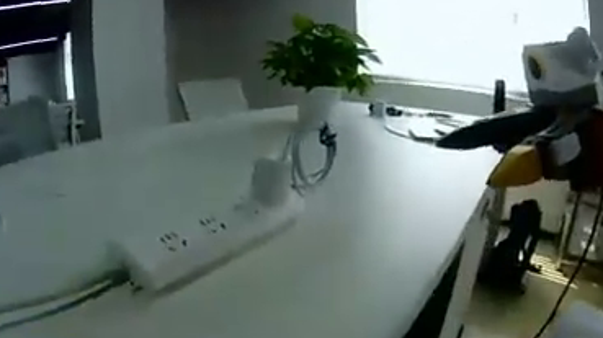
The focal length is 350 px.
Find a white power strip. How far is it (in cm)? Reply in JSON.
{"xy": [178, 253], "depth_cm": 29.2}
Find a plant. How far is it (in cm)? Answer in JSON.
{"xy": [324, 54], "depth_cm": 96.8}
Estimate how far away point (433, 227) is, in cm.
35.6
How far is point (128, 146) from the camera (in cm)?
89.0
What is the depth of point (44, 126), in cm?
115.6
